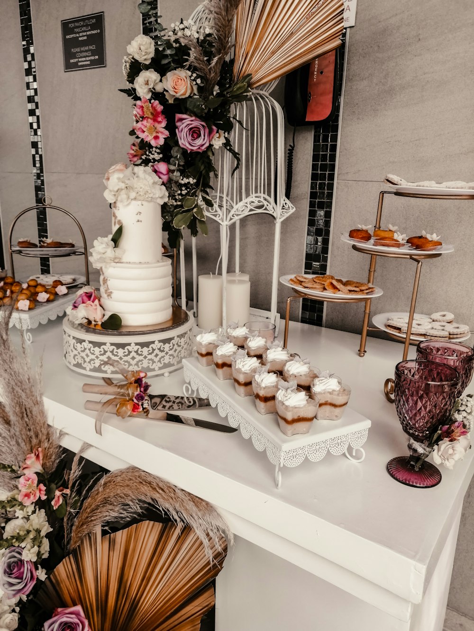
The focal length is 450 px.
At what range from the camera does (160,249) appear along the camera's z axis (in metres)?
1.16

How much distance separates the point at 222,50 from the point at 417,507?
1.04m

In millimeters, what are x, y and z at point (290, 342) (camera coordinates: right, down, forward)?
(164, 84, 1390)

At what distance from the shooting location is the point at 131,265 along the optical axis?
1.10 meters

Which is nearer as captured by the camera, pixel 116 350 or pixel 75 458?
pixel 75 458

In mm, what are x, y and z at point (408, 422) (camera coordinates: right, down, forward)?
(296, 185, 783)

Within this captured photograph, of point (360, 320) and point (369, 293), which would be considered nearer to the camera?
point (369, 293)

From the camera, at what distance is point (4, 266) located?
101 inches

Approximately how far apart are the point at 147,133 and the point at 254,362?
0.67 metres

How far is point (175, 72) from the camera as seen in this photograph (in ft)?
3.54

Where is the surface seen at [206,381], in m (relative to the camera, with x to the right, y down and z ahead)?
(-0.06, 0.14, 0.96)

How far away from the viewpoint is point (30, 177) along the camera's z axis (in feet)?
7.59

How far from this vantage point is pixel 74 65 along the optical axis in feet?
6.63

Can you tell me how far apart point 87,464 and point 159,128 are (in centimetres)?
115

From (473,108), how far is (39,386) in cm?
125

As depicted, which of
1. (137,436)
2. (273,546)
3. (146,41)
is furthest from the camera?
(146,41)

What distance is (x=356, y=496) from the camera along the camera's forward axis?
0.72 m

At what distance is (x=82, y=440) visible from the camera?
1040 mm

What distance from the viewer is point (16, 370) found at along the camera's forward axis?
2.84 ft

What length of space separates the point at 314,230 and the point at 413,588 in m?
1.14

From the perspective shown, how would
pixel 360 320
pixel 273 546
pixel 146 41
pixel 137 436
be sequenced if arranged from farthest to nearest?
pixel 360 320
pixel 146 41
pixel 137 436
pixel 273 546

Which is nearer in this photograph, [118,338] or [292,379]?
[292,379]

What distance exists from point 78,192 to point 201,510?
1.79 m
